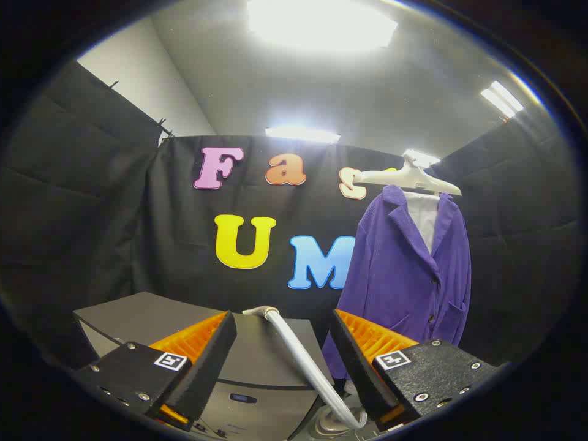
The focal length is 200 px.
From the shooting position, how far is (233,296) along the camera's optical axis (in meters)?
0.922

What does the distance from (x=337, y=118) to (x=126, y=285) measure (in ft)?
10.301

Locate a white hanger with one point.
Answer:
[411,177]

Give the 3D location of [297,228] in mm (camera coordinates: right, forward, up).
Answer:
(22, 1069, -50)

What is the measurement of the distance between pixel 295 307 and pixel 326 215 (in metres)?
0.591

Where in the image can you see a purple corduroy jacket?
(411, 275)

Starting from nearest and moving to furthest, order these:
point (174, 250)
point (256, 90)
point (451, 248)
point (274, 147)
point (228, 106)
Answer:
point (451, 248)
point (174, 250)
point (274, 147)
point (256, 90)
point (228, 106)

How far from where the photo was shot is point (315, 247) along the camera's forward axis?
1038 mm

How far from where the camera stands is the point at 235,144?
3.771 feet

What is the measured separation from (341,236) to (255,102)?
7.581 ft

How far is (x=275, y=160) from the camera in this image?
3.877 feet

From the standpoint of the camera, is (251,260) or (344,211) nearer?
(251,260)

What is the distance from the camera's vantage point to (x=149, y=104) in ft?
3.136

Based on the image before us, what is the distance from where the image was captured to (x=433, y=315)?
1.234 feet

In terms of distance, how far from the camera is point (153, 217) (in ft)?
2.814

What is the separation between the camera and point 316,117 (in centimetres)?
254.6

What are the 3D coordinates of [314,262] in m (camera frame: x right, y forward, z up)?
(0.108, 1.013, -0.248)

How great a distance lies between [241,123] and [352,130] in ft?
5.677

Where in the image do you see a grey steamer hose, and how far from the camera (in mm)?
[307,361], 212 mm

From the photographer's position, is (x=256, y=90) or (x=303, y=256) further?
(x=256, y=90)
